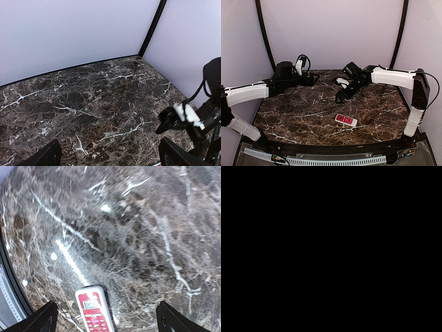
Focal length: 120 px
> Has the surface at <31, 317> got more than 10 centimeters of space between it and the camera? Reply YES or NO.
NO
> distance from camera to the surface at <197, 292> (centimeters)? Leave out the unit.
17.1
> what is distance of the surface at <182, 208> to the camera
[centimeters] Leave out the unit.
18.4
